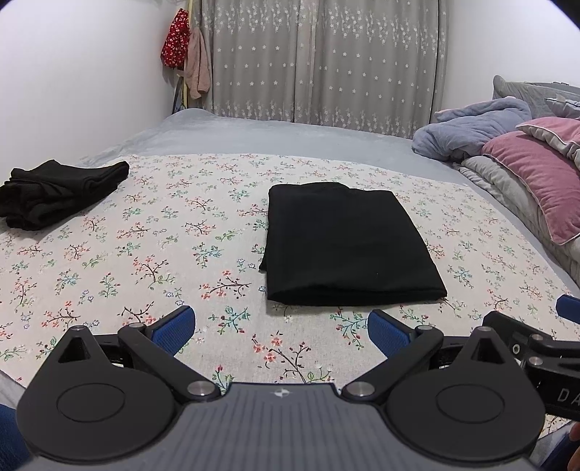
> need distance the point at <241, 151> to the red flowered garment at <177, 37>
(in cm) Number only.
190.5
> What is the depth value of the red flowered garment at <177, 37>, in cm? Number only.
166.6
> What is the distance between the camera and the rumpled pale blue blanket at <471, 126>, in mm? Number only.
870
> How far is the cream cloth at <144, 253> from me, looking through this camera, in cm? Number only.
35.7
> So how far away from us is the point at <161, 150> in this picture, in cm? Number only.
83.1
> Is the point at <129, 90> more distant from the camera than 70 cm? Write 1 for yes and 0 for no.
1
